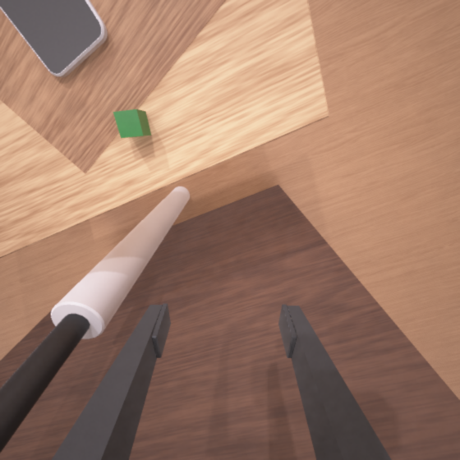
pointing at the block at column 132, row 123: required horizontal and vertical move
Use cm. A rough figure will do. Use signs: + is right and down.
[-10, -9]
For the tool to point directly at the point at column 60, row 134, does it move up or down in the camera picture?
up
what's the in-plane offset to the point at column 73, row 28 from the tool tip's line
Use cm. A rough figure will do. Positive means right and down.
[-15, -17]
Do you know how far the fingertips are from the point at column 22, row 64? Use cm. A rough figure will do.
33
Is the point at column 60, row 134 located on the left relative to the gripper in this image? True or false?
True.
